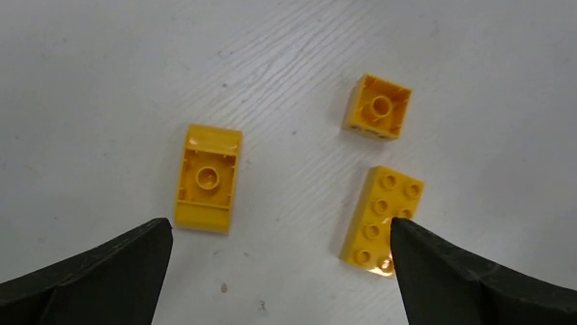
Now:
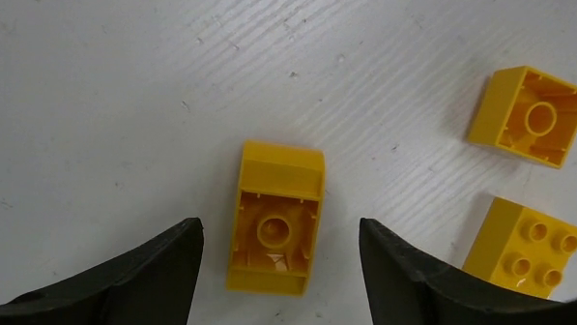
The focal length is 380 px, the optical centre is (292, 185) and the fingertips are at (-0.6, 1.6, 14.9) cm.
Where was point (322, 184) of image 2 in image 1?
[239, 147]
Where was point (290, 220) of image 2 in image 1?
[218, 170]
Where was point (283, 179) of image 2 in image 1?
[213, 142]
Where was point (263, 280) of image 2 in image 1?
[199, 211]
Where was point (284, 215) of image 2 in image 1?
[214, 167]
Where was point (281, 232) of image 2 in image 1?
[212, 178]
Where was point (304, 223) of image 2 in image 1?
[227, 173]
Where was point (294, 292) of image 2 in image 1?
[223, 226]
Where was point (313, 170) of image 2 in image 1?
[233, 138]
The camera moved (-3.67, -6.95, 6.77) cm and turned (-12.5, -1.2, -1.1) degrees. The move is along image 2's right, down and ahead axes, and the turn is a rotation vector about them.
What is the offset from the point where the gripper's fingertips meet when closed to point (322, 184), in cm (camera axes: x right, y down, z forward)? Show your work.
Match in image 1: (239, 147)
Lens distortion: small
With the camera's turn undone = (239, 147) rotated by (12.5, 1.2, 1.1) degrees = (246, 59)
Shift in y = 59 − 184 = -125 px
Pixels from centre = 59 − 185 = -126 px
Depth = (focal length × move down − pixels from centre × move ahead) / shift = (380 × (-6.95) − (-126) × 6.77) / (-125) = (-2641 − (-853.02)) / (-125) = -1787.98 / (-125) = 14.3 cm
Right of the camera = (x − centre x) × depth / focal length = (322 − 292) × 14.3 / 380 = 1.1 cm
Down from the camera = (y − centre y) × depth / focal length = (184 − 185) × 14.3 / 380 = 0.0 cm
From the fingertips = (right, down, depth) − fingertips = (1.1, 0.0, 14.3) − (-0.6, 1.6, 14.9) = (1.7, -1.6, -0.6) cm
Would closing now pinch that exact spot? maybe
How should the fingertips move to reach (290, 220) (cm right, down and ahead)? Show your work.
Match in image 1: (218, 170)
Lens distortion: small
With the camera's turn undone = (218, 170) rotated by (12.5, 1.2, 1.1) degrees = (225, 84)
Shift in y = 84 − 220 = -136 px
Pixels from centre = 84 − 185 = -101 px
Depth = (focal length × move down − pixels from centre × move ahead) / shift = (380 × (-6.95) − (-101) × 6.77) / (-136) = (-2641 − (-683.77)) / (-136) = -1957.23 / (-136) = 14.4 cm
Right of the camera = (x − centre x) × depth / focal length = (290 − 292) × 14.4 / 380 = -0.1 cm
Down from the camera = (y − centre y) × depth / focal length = (220 − 185) × 14.4 / 380 = 1.3 cm
From the fingertips = (right, down, depth) − fingertips = (-0.1, 1.3, 14.4) − (-0.6, 1.6, 14.9) = (0.5, -0.3, -0.5) cm
Would closing now pinch that exact spot? yes
